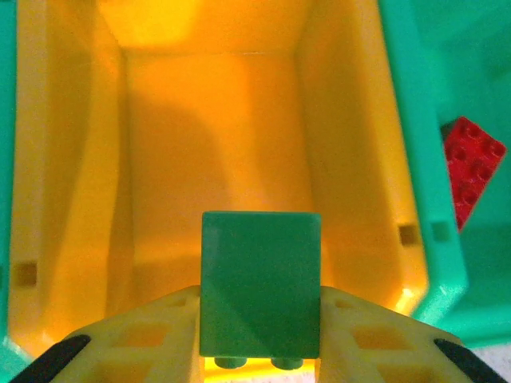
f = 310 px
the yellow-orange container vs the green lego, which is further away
The yellow-orange container.
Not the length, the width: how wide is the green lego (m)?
0.030 metres.
